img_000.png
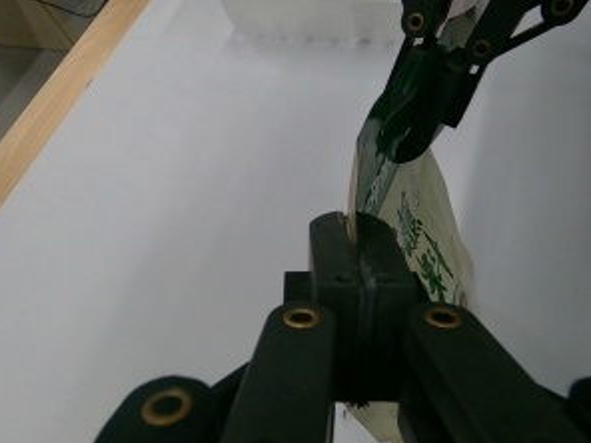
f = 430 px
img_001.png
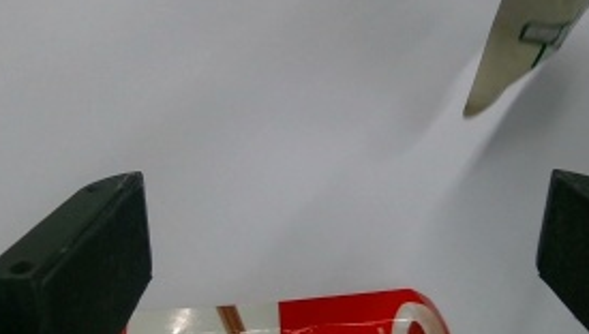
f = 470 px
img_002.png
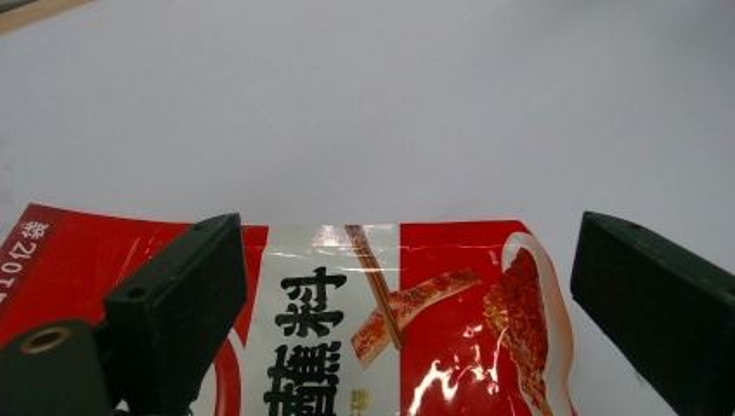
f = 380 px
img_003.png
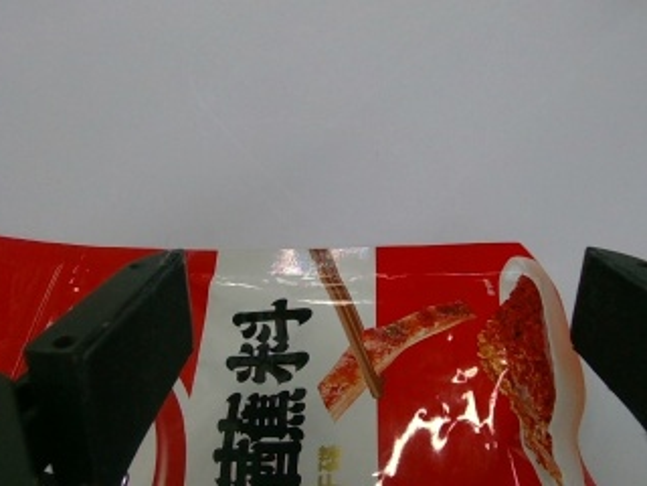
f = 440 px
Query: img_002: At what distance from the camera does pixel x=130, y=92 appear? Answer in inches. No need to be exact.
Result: The depth is 9 in.
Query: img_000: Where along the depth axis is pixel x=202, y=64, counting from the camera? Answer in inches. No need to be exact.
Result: Roughly 16 in.
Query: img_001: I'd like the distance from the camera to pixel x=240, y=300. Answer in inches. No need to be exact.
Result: Estimated at 7 in.
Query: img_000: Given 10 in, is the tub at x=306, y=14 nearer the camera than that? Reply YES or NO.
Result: NO
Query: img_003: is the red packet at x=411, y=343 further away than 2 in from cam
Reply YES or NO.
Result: YES
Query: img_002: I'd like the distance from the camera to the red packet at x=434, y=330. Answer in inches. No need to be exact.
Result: The camera is 5 in from the red packet at x=434, y=330.
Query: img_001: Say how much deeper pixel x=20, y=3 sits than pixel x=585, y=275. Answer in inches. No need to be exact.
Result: Depth difference is 9 in.
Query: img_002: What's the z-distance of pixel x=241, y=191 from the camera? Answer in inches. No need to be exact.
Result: Estimated at 7 in.
